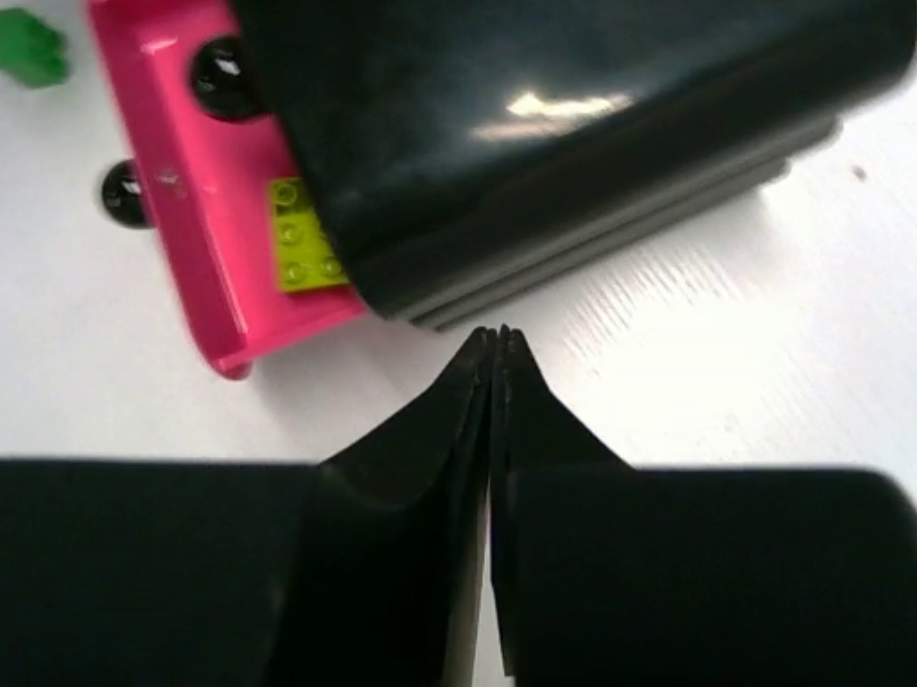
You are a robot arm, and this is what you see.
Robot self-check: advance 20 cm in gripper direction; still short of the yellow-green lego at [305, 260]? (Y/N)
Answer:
N.
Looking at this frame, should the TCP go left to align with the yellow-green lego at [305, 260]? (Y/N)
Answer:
Y.
